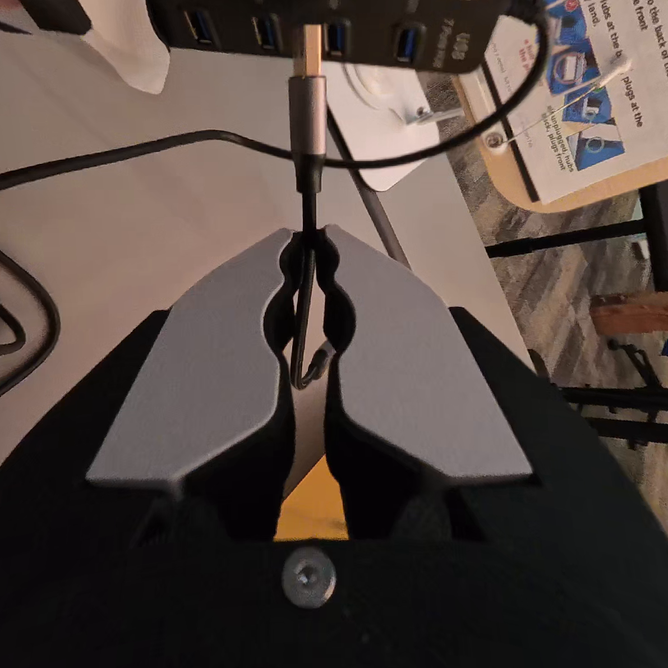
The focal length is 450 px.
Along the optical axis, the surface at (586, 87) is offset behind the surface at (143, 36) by 17 centimeters.
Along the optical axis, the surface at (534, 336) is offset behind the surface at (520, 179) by 199 centimeters.
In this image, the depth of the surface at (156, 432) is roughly 7 centimeters.
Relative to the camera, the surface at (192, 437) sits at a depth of 7 centimeters.
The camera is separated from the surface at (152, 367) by 8 centimeters.
